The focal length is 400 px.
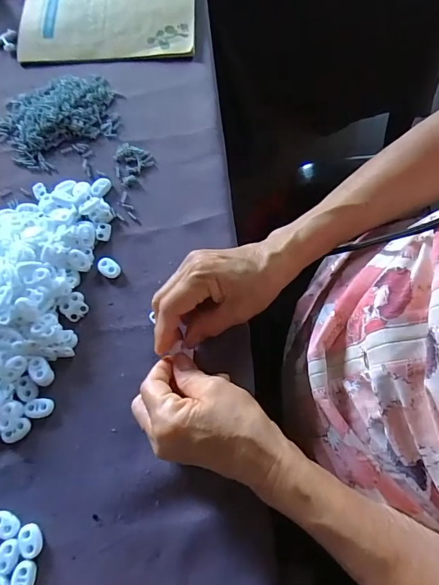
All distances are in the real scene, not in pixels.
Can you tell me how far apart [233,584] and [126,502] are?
9.8 cm

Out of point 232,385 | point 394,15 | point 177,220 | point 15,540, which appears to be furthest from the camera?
point 394,15

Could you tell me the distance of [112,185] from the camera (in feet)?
1.397

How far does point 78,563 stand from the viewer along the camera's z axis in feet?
1.047

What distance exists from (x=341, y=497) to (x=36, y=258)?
319 mm

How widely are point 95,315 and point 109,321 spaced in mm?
14

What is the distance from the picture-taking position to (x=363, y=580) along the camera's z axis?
9.87 inches

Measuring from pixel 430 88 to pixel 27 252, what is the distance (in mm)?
764

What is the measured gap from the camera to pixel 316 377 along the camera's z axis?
0.943 feet

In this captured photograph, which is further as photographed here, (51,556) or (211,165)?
(211,165)

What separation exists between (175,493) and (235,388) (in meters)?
0.095

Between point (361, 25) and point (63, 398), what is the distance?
64.7 centimetres

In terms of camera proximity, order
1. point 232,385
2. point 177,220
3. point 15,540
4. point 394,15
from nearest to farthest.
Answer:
point 232,385
point 15,540
point 177,220
point 394,15

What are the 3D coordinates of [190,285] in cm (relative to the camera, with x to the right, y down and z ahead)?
(-1.9, -0.6, 30.9)

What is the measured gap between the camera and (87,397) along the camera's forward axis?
36.0 centimetres

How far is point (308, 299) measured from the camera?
40.6 centimetres

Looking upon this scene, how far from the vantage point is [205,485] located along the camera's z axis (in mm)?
315

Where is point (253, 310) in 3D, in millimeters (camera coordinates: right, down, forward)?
(31, 14, 326)

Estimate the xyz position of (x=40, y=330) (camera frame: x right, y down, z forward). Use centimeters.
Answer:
(-14.5, 3.1, 36.3)

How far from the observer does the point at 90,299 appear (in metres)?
0.385

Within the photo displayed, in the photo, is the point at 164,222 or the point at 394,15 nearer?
the point at 164,222

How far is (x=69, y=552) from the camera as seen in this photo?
322mm

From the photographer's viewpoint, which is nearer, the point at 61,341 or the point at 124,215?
the point at 61,341
